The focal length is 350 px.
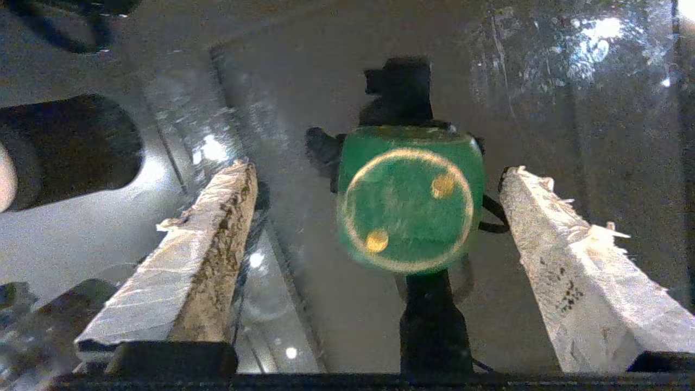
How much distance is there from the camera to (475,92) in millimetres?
199

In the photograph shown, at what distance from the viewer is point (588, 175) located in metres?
0.204

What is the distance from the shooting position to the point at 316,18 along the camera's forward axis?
7.77 inches
